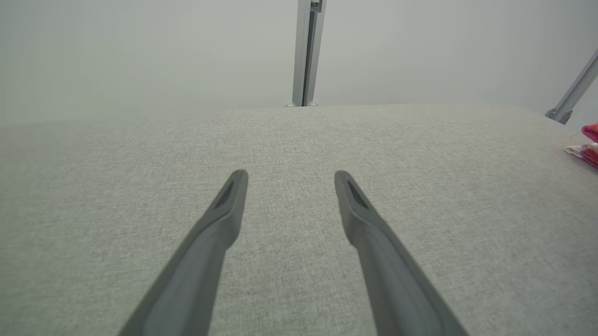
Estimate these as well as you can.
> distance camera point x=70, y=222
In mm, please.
I'd estimate 158 millimeters.
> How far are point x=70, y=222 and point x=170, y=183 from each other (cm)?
7.1 centimeters
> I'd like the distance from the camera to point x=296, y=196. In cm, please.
18.9 centimeters.
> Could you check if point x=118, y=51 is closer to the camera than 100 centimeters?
Yes
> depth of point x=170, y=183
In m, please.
I'd say 0.195 meters.
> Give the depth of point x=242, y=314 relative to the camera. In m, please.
Around 0.122 meters.
